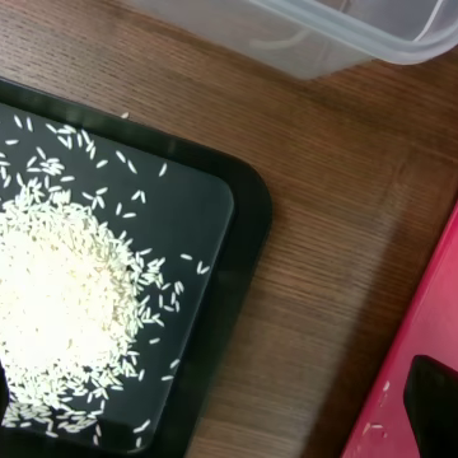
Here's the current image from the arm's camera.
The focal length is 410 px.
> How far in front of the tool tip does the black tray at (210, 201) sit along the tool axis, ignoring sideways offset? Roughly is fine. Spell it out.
one hundred twenty-seven millimetres
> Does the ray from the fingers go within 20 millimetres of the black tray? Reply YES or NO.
YES
